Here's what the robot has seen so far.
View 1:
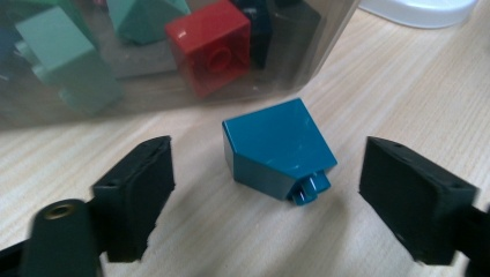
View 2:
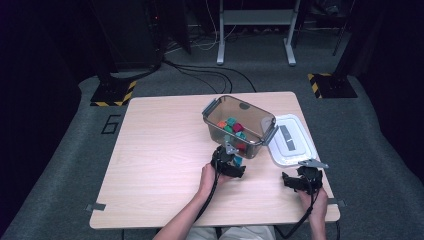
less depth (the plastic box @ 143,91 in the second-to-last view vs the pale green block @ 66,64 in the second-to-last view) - the pale green block
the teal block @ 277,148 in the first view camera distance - 8.8 cm
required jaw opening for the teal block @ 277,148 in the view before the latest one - 3.8 cm
